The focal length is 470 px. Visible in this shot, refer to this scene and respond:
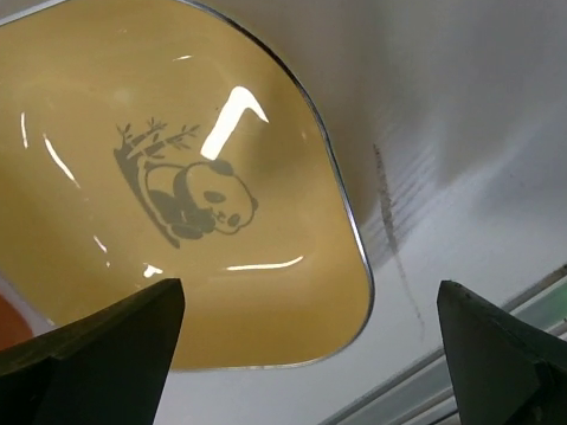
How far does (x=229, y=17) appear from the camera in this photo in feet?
0.469

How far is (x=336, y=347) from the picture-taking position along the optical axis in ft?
0.557

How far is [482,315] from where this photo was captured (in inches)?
4.13

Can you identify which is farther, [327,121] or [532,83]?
[327,121]

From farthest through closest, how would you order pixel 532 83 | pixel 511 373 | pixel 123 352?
pixel 532 83
pixel 123 352
pixel 511 373

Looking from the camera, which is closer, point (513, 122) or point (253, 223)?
point (513, 122)

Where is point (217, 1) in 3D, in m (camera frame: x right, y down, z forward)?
(-0.019, -0.062, 0.141)

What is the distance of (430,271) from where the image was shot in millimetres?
185

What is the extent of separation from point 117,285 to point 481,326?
17.3 cm

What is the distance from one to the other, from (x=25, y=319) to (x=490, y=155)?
0.257m

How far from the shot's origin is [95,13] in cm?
15.2

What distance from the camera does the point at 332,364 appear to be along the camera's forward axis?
0.237 m

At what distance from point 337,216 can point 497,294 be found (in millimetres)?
76

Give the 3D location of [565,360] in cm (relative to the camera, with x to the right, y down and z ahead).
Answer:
(5.1, 2.7, 7.8)

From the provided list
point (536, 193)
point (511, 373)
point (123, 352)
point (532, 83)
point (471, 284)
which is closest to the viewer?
point (511, 373)

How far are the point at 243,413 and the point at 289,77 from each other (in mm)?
217

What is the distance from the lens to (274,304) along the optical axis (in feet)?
0.678

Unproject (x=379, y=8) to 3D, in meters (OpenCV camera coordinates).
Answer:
(0.027, -0.058, 0.132)

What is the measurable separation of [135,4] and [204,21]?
0.070 feet

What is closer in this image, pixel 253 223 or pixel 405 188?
pixel 405 188

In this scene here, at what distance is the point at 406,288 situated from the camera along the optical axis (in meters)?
0.193

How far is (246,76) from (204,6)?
23 mm

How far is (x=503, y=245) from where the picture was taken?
0.557ft
